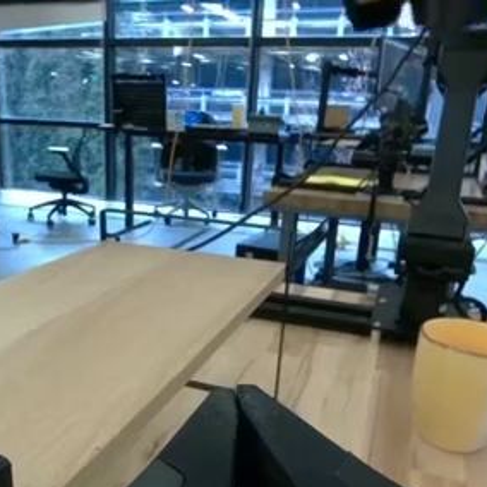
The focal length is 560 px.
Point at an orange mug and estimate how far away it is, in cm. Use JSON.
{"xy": [468, 386], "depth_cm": 46.4}
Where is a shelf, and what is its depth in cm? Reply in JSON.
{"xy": [21, 343], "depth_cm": 33.1}
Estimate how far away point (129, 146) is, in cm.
487.3
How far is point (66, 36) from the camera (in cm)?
516.7
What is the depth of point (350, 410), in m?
0.569
